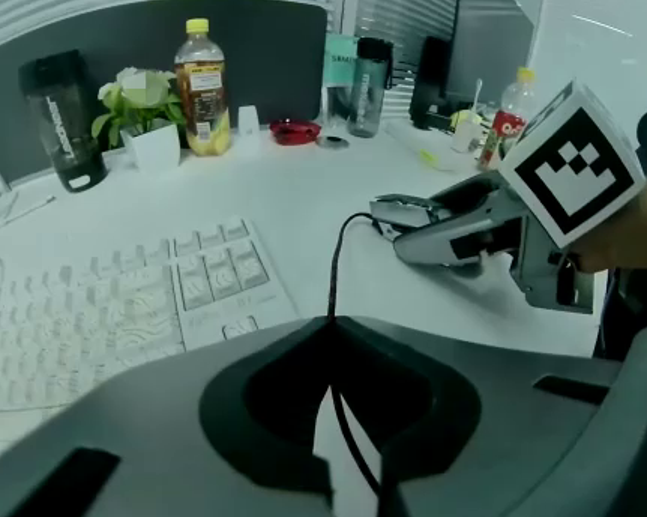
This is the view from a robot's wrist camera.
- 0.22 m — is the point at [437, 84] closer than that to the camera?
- no
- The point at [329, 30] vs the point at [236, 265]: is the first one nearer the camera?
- no
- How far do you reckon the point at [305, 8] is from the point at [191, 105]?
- 0.273 m or so.
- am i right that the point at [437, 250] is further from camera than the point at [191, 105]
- no
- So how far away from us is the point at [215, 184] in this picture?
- 0.263 m, roughly.
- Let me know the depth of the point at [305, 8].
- 0.244 m.
